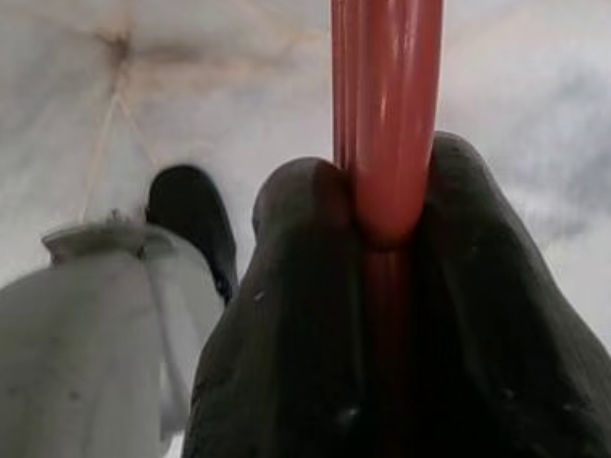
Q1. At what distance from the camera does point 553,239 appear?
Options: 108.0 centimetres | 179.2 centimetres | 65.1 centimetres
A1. 65.1 centimetres

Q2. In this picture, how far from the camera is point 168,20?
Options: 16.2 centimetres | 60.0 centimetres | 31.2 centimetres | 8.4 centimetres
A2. 60.0 centimetres

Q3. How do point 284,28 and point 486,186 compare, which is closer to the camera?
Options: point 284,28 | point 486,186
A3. point 486,186

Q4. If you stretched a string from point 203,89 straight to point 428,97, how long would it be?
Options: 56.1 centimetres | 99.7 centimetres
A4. 56.1 centimetres

